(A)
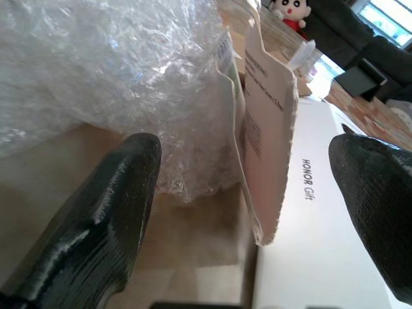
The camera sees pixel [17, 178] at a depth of 9.7 cm.
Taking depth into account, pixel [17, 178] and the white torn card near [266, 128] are 9.8 cm apart.
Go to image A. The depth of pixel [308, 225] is 13.3 cm.
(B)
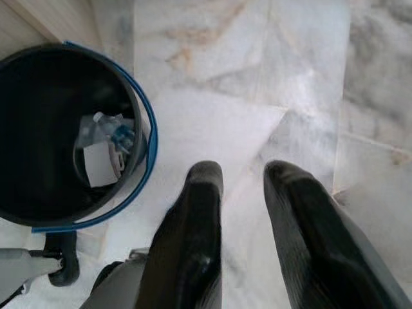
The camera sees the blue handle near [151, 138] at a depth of 50.2 cm.
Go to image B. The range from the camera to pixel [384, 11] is 70.1 cm.
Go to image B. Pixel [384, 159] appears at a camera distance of 66.4 cm.
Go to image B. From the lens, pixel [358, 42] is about 69.5 cm away.
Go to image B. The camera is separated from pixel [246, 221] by 65.4 cm.
